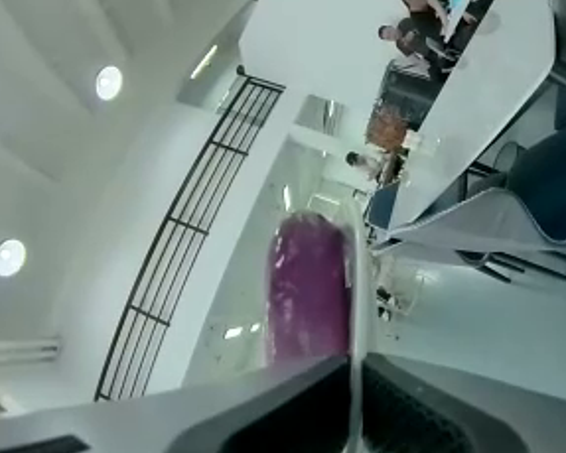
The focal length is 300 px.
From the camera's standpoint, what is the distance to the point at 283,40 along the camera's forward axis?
465.0 cm

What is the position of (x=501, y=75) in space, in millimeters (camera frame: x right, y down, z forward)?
(493, -360, 523)

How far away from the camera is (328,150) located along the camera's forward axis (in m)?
5.33

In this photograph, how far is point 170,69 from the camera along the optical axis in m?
6.09

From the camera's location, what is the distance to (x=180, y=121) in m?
5.83

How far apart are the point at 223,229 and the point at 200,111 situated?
99.60 inches

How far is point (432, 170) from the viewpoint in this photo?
0.93m

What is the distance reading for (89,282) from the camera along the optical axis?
17.055 feet

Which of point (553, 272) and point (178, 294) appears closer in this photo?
point (553, 272)

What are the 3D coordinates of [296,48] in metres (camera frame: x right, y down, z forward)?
(0.122, -3.040, 4.680)

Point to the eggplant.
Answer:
[308,284]

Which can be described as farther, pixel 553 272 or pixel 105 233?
pixel 105 233

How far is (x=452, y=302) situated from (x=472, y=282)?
11.82 inches

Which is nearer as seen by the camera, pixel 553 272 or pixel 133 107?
pixel 553 272

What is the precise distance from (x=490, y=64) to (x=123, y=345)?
19.595ft

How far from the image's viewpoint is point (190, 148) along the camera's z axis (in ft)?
18.64

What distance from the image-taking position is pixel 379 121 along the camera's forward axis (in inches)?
52.13

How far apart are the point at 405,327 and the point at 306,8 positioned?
4551 millimetres
